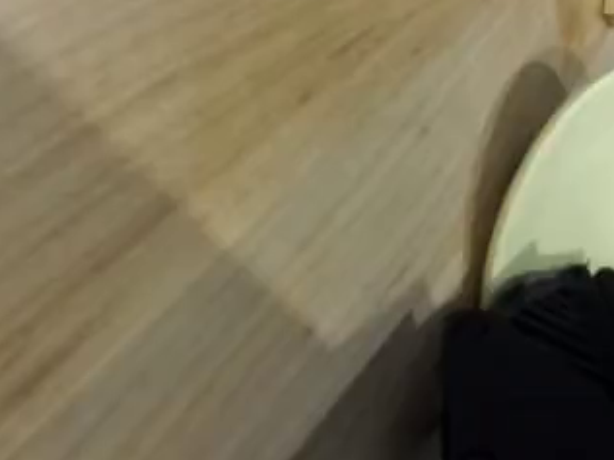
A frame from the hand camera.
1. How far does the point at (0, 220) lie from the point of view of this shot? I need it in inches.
3.3 inches
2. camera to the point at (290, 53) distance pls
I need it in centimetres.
11.6 centimetres
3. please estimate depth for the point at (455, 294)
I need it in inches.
7.4 inches
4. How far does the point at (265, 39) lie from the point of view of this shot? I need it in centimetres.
11.2 centimetres
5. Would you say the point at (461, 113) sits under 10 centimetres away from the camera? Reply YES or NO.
NO
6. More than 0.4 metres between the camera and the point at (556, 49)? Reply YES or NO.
NO
